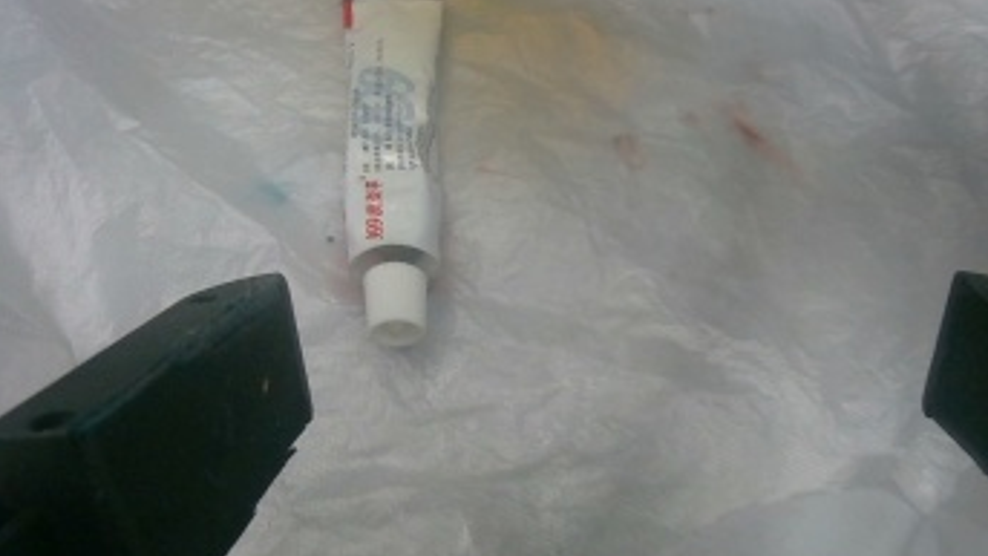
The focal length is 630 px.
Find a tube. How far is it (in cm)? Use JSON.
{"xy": [393, 24], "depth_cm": 19.8}
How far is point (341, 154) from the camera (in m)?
0.180
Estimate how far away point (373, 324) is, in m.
0.146
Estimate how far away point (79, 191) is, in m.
0.161
